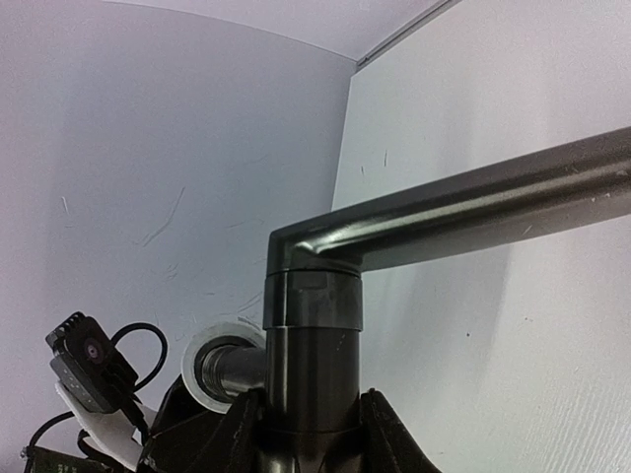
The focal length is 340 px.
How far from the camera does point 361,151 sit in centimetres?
51.5

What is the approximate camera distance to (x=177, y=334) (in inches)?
20.90

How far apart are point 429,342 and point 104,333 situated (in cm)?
28.2

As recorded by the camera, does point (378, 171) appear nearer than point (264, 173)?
Yes

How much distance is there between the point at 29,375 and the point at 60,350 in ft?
1.691

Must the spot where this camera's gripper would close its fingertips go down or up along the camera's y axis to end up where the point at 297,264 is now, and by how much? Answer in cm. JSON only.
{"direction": "up", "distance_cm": 4.4}

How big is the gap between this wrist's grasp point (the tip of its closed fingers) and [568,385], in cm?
19.3

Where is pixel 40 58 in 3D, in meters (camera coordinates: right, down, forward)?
(-0.476, -0.318, 0.414)

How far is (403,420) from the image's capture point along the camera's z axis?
31.8cm

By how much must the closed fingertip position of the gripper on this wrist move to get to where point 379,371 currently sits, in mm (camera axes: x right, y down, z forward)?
(82, 110, 285)

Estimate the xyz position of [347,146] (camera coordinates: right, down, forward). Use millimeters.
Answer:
(67, -156, 567)

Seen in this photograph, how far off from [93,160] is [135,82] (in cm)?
15.0

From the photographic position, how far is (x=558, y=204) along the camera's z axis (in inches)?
2.02

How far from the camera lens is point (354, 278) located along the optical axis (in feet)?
0.287

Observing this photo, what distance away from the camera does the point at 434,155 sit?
1.144ft

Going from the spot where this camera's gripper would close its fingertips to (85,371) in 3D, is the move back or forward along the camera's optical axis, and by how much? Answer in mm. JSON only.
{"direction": "forward", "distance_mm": 46}

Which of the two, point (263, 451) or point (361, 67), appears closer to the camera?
point (263, 451)

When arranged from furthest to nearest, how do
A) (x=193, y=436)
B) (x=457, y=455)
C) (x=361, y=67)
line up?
(x=361, y=67) → (x=457, y=455) → (x=193, y=436)

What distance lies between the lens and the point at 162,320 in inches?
20.53

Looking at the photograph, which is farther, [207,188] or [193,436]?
[207,188]

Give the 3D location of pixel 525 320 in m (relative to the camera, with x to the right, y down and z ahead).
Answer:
(0.163, 0.063, 0.215)

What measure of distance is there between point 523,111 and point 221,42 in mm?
514

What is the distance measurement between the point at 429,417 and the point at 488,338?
106 mm

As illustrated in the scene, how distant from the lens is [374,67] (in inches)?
19.95

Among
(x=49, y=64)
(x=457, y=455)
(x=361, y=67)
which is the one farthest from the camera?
(x=361, y=67)

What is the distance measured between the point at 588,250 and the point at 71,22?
0.781 meters

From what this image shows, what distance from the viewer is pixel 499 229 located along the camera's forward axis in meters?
0.061
